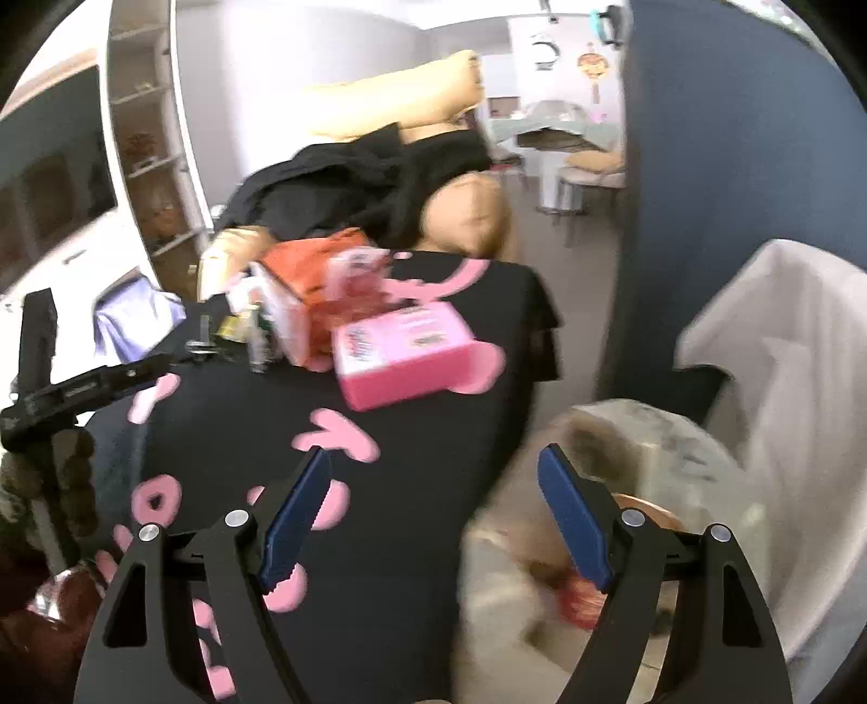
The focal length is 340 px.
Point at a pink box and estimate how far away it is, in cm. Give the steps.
Location: (407, 353)
Endpoints: (337, 373), (472, 335)
Apparent size = √((472 - 337)² + (373 - 335)²) = 140 px
Real size ≈ 11.3 cm
Depth = focal length × real size / apparent size = 340 × 11.3 / 140 = 27.4 cm
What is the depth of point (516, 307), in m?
0.39
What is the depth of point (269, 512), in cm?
7.2
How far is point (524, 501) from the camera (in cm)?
18.1
